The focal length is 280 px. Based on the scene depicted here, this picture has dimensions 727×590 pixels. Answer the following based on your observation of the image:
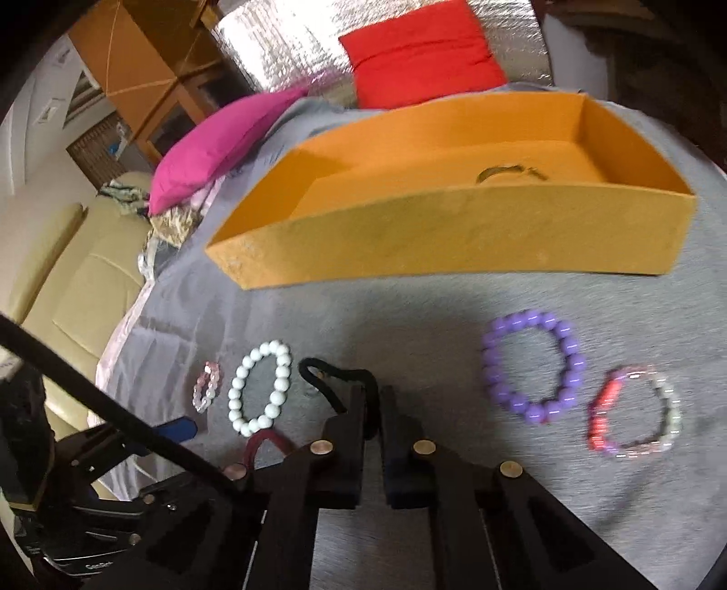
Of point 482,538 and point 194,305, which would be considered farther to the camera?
point 194,305

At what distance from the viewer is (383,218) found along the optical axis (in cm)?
14.2

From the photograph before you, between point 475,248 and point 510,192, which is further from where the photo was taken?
point 475,248

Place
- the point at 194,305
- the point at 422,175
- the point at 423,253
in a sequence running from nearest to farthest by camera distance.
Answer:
the point at 423,253, the point at 422,175, the point at 194,305

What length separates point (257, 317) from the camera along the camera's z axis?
232 mm

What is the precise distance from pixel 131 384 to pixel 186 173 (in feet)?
1.320

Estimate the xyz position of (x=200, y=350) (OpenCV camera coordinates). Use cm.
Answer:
(-17.2, 3.1, 24.7)

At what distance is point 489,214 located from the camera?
119 millimetres

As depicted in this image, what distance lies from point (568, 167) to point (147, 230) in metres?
1.029

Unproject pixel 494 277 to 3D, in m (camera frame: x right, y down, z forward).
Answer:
(0.074, -0.025, 0.153)

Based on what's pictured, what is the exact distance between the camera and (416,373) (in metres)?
0.142

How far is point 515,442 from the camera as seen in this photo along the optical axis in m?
0.102

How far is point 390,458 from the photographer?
2.92 inches

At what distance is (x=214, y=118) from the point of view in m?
0.462

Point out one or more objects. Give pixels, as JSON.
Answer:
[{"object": "red-and-clear bead bracelet", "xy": [636, 415]}, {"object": "beige sofa", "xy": [68, 282]}, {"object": "purple bead bracelet", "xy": [531, 365]}, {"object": "thin bangle", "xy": [508, 172]}, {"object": "black cord necklace", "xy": [336, 381]}]

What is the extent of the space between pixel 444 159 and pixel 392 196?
178 millimetres

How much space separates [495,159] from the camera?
22.0 centimetres

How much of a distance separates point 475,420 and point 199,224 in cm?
74.7
